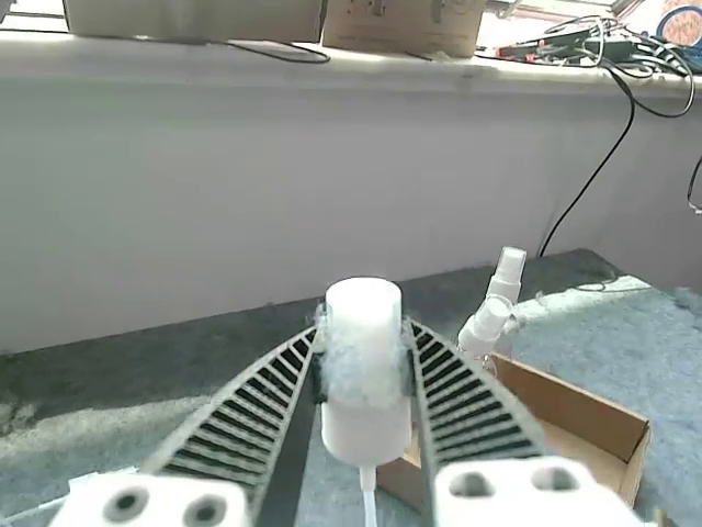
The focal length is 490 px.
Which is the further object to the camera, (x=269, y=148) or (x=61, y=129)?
(x=269, y=148)

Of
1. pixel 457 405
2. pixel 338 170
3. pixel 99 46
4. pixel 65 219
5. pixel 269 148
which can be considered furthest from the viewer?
pixel 338 170

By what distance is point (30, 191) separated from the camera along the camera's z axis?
387mm

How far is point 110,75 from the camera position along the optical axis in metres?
0.351

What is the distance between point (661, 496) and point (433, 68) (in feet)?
1.310

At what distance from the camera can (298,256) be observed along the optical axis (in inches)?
20.95

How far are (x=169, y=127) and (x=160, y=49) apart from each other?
74 mm

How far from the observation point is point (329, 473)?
0.351 metres

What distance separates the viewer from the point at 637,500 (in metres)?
0.351

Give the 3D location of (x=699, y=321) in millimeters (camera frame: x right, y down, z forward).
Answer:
(418, 71, 594)

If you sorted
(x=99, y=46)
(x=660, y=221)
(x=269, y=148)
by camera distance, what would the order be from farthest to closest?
(x=660, y=221), (x=269, y=148), (x=99, y=46)

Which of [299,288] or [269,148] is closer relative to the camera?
[269,148]

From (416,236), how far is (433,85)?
0.608 feet

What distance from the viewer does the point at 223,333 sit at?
49.1cm

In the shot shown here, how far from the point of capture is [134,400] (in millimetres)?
400

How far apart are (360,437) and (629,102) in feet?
2.322

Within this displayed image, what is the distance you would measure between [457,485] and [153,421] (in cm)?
36.0

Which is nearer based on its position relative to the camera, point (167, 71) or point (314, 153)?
point (167, 71)

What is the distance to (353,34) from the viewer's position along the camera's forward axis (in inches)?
19.05

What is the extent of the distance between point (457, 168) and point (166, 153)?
12.88 inches

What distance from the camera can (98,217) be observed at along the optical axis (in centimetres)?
41.9

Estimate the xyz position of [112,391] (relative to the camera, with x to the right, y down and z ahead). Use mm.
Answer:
(-196, 106, 407)

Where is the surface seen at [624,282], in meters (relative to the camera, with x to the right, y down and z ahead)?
(0.374, 0.028, 0.679)
